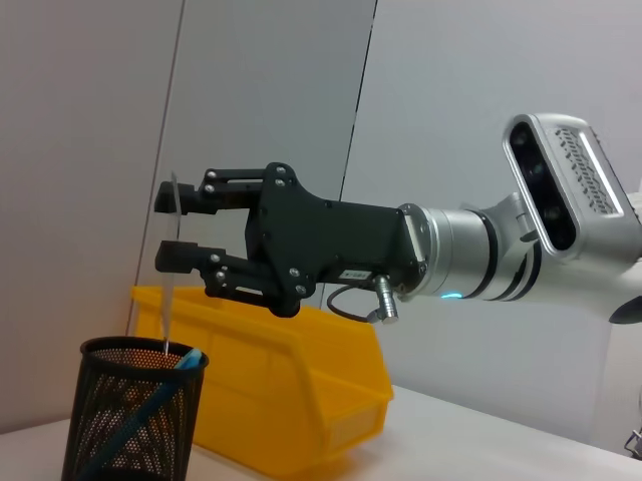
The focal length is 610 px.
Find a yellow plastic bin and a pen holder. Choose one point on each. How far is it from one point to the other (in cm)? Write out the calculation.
Yellow plastic bin: pixel (297, 390), depth ≈ 47.4 cm
Pen holder: pixel (123, 375), depth ≈ 36.6 cm
Gap in the image plane ≈ 10.6 cm
Depth gap = 47.4 - 36.6 = 10.8 cm
Distance = √(gap in the image plane² + depth gap²) = √(10.6² + 10.8²) = 15.1 cm
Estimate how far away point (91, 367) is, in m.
0.37
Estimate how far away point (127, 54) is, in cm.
53.5
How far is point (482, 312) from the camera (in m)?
0.86
